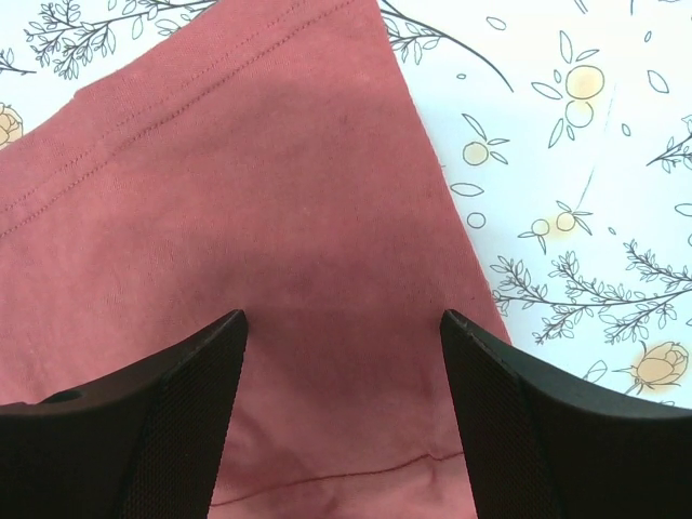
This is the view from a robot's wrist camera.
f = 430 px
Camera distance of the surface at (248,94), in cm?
about 14.1 centimetres
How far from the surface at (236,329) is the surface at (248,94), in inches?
about 3.1 inches
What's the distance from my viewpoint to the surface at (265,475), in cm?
about 16.6 centimetres
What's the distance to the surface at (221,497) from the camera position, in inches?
about 6.6 inches
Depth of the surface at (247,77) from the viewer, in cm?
about 14.1 centimetres
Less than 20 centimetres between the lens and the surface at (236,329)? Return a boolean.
true
